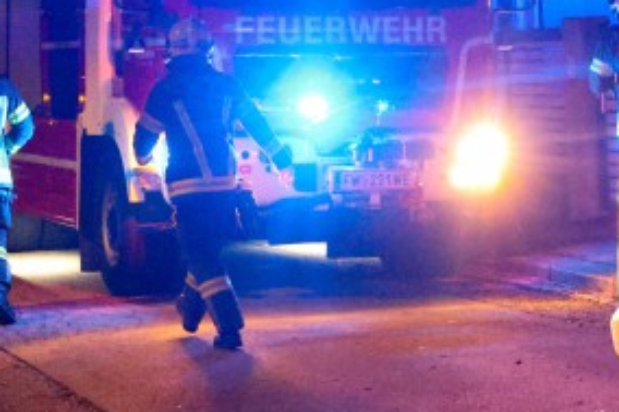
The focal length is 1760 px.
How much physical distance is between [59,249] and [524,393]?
26.8ft

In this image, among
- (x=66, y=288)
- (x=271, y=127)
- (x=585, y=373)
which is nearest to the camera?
(x=585, y=373)

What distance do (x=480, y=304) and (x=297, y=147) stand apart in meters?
1.65

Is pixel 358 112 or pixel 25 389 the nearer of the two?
pixel 25 389

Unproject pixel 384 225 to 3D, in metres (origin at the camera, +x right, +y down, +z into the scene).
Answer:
(0.53, 0.14, 12.41)

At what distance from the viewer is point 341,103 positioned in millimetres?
12130

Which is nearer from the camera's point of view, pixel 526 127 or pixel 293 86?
pixel 293 86

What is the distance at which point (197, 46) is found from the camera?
34.4 ft

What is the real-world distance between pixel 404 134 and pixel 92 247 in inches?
102

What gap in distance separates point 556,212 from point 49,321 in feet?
16.7

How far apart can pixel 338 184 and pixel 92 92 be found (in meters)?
1.98

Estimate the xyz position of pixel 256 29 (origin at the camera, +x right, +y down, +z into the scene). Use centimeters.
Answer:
(-36, -119, 1186)

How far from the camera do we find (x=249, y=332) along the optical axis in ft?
35.3

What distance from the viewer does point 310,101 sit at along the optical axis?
475 inches

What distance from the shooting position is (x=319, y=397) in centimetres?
863

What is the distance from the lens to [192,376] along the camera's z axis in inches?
368

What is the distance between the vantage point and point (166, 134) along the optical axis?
10335 mm

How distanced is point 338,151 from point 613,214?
3.79 m

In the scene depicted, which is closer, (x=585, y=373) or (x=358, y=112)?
(x=585, y=373)

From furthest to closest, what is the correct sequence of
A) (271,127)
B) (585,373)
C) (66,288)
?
(66,288) > (271,127) > (585,373)

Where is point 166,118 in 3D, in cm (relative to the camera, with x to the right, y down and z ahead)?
(-82, -51, 1028)

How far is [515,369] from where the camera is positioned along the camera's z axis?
915 centimetres

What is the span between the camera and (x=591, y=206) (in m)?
14.9
